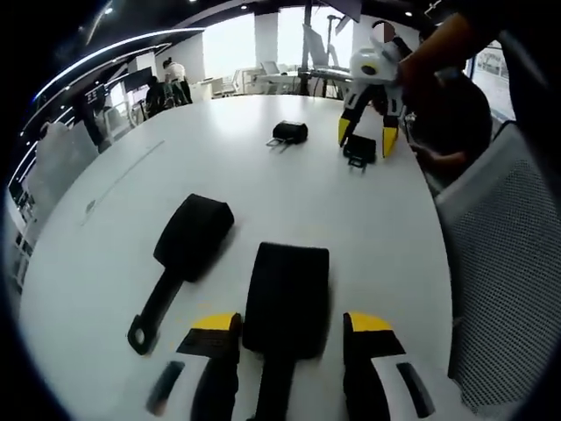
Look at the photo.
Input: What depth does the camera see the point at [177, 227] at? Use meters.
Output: 0.134 m or so.
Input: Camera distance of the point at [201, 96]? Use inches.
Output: I'd estimate 115.4 in.
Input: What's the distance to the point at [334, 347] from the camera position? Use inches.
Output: That's 4.0 in.
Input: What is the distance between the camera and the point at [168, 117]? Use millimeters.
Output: Its depth is about 547 mm.
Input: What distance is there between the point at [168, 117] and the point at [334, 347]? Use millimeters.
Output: It's about 864 mm.
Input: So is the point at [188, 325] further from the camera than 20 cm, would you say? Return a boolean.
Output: False
